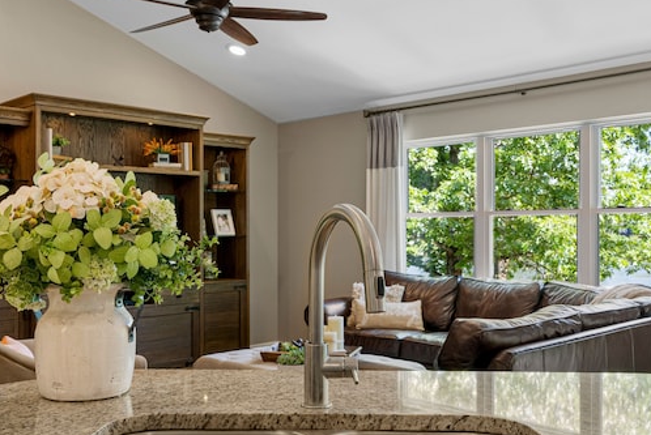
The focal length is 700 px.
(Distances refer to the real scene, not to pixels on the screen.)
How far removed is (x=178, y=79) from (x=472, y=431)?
242 inches

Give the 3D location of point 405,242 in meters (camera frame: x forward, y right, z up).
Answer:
(6.70, 0.76, -0.24)

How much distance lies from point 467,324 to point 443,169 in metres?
3.60

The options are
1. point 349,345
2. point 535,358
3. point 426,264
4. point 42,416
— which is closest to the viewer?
point 42,416

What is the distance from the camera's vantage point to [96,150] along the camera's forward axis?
20.1 ft

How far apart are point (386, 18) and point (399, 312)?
234 centimetres

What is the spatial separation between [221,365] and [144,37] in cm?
358

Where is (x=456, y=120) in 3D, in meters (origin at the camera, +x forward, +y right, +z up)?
(6.34, 1.17, 0.87)

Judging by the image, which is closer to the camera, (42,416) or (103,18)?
(42,416)

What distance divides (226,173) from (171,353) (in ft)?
6.18

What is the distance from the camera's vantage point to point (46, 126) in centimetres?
560

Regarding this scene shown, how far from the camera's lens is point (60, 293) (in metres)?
1.29

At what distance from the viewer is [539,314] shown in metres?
3.41

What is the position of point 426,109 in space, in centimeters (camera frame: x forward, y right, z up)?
(653, 93, 100)

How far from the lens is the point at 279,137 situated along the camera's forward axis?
7.83m

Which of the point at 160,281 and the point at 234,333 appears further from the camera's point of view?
the point at 234,333

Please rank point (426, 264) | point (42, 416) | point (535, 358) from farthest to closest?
point (426, 264) > point (535, 358) > point (42, 416)

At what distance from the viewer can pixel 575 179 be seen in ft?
18.6

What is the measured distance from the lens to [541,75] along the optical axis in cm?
567

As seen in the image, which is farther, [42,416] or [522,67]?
[522,67]

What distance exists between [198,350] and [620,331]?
12.7 feet

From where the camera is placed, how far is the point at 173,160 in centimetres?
636

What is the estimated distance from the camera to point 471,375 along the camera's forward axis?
1.65 meters
